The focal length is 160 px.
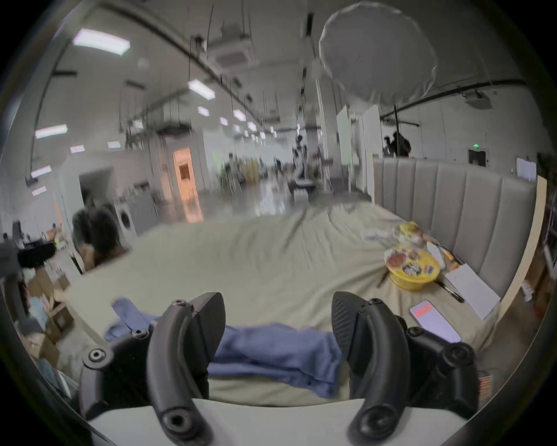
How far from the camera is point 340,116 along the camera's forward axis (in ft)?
11.818

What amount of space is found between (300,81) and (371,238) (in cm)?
787.0

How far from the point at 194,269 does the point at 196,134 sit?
7788 mm

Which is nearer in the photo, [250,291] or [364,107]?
[250,291]

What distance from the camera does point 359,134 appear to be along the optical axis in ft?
10.303

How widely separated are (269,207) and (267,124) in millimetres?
5112

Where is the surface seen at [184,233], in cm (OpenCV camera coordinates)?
(-66.3, 7.2, 103.3)

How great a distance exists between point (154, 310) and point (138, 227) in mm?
2582

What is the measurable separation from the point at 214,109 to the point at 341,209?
7785mm

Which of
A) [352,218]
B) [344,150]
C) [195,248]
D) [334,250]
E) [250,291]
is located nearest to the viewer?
[250,291]

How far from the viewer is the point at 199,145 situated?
6358mm

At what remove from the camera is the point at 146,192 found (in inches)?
88.58

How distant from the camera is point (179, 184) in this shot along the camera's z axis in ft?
22.110

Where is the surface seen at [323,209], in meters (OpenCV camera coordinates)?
(0.323, -0.098, 1.145)

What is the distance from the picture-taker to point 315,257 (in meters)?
0.602

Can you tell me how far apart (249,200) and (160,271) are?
4.027m

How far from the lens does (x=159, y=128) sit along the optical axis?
4.883 metres

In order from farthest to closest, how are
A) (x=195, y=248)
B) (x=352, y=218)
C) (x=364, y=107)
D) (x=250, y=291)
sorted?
(x=364, y=107), (x=352, y=218), (x=195, y=248), (x=250, y=291)

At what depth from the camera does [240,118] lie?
6373 millimetres

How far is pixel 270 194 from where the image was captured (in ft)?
16.176

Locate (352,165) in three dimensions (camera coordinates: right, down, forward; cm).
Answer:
(174.4, -136.4, 348.8)

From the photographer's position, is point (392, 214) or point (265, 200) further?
point (265, 200)

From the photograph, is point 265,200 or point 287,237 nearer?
point 287,237
